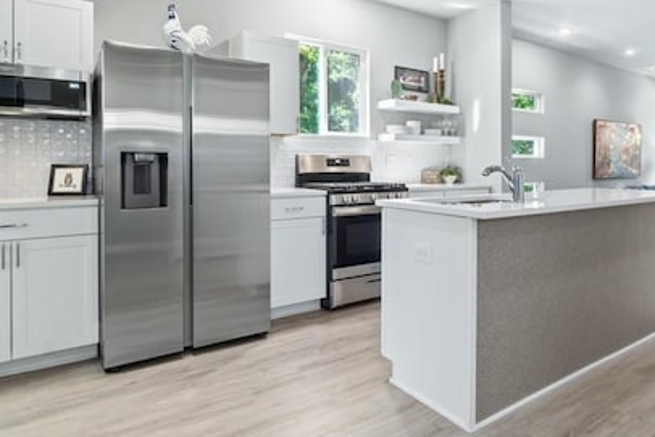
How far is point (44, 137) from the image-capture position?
3425mm

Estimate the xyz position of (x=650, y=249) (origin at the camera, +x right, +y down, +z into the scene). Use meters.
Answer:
(2.16, 0.21, 2.84)

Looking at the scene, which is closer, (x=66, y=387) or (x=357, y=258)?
(x=66, y=387)

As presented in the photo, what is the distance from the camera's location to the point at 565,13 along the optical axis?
193 inches

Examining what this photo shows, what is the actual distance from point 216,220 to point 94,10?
1806mm

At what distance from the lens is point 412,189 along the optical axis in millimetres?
4312

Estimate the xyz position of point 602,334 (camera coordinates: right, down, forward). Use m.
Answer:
(1.61, 0.68, 2.58)

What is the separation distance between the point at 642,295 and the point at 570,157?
4768 millimetres

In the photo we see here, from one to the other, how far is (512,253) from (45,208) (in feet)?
8.41

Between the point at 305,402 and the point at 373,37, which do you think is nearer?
the point at 305,402

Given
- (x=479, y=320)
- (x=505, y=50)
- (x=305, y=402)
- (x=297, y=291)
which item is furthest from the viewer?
(x=505, y=50)

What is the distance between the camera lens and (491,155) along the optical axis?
4770 mm

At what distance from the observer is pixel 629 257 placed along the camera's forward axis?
2689 millimetres

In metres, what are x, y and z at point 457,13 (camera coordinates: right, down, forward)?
(1.49, -2.34, 4.97)

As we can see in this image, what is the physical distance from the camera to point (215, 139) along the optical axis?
3141 mm

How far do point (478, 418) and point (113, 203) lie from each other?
2.28 m

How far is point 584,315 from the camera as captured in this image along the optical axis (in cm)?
246

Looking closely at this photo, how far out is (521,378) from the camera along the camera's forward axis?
87.4 inches

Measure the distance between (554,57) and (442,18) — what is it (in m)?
2.57

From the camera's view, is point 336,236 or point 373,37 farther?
point 373,37

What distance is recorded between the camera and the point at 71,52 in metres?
3.18

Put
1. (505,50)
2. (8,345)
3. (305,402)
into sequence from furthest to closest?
(505,50) → (8,345) → (305,402)

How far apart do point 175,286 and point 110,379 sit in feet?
1.89
